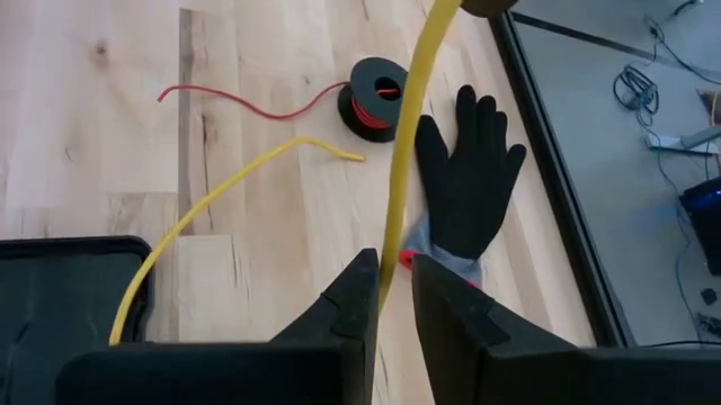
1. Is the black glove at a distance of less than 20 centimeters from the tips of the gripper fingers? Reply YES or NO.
NO
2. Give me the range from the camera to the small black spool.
31.4 centimeters
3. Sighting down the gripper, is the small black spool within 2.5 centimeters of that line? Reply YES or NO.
NO
